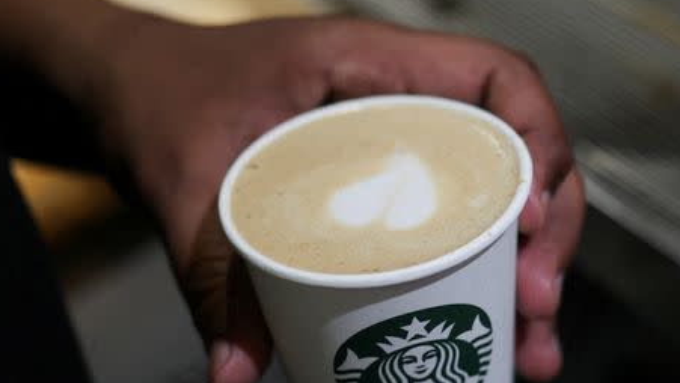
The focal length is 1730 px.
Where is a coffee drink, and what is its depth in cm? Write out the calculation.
Position in the image: (374, 189)
Endpoints: (232, 213), (519, 165)
Span in pixels = √((519 − 232)² + (213 − 165)²) = 291 px
True span ≈ 7.5 cm
Distance = focal length × true span ÷ span in pixels = 1730 × 7.5 ÷ 291 = 44.6 cm
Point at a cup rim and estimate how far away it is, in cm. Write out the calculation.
Position in the image: (400, 272)
Endpoints: (219, 217), (529, 178)
Span in pixels = √((529 − 219)² + (217 − 178)²) = 312 px
True span ≈ 7.6 cm
Distance = focal length × true span ÷ span in pixels = 1730 × 7.6 ÷ 312 = 42.1 cm
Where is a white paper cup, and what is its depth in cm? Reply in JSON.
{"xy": [409, 379], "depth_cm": 44.6}
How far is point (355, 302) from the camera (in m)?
0.42
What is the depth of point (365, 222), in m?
0.43
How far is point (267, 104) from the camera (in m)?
0.51
